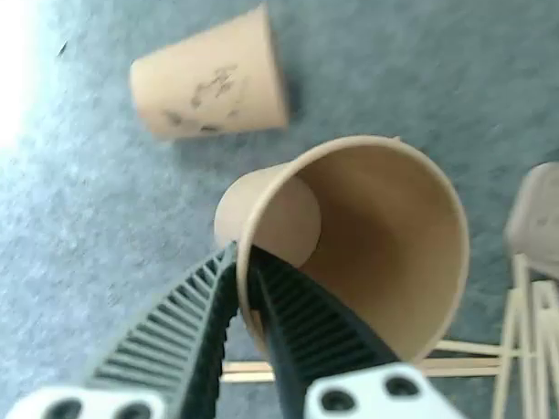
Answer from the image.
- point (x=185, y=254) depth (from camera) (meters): 0.301
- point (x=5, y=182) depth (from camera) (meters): 0.310
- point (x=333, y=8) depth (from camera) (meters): 0.332
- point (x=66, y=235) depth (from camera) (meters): 0.301
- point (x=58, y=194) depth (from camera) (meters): 0.306
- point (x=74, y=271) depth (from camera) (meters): 0.298
